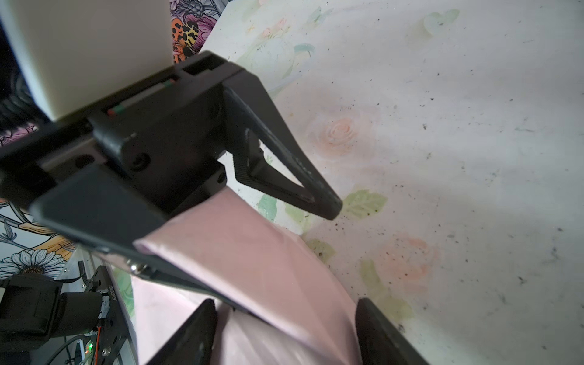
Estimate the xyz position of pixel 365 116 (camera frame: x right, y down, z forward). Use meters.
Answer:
(0.093, -0.085, 0.241)

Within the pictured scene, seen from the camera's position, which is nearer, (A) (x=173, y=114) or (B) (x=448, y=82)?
(A) (x=173, y=114)

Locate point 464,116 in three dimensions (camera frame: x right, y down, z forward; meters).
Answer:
(0.164, -0.067, 0.189)

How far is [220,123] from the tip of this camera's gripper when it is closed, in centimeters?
9.4

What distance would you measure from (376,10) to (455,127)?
21.3 centimetres

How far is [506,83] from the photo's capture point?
7.12 inches

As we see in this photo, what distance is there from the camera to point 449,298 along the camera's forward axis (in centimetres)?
15.3

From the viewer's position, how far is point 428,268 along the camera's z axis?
0.542ft

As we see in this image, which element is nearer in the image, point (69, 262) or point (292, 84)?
point (292, 84)

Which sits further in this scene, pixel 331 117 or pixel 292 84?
pixel 292 84

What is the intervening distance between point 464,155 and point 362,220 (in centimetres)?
10.2

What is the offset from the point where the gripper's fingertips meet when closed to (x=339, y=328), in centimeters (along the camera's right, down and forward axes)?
(2.4, 0.5, -0.4)

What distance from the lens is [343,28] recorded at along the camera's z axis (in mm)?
312

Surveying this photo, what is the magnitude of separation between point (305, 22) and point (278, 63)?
8.5 cm

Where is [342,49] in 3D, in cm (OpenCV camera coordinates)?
(8.2, -19.8, 29.8)

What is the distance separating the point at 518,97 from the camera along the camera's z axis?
0.173 m

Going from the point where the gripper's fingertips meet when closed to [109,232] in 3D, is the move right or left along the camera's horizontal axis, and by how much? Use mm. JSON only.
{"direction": "left", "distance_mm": 52}

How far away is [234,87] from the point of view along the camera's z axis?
9.8 cm

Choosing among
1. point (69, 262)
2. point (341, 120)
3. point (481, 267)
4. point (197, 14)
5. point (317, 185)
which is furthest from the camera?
point (197, 14)

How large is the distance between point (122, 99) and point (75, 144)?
0.024 meters

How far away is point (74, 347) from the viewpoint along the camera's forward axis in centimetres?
39.4

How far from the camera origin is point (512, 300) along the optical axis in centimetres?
13.7

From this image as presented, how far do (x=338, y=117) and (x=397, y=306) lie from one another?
0.202 metres

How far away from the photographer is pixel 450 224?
16.7cm

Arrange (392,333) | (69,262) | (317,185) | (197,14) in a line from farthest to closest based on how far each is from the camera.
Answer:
(197,14)
(69,262)
(317,185)
(392,333)

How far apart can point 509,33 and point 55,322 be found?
0.640 m

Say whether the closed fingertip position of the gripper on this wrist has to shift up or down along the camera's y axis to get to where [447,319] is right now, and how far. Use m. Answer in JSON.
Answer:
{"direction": "down", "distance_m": 0.036}
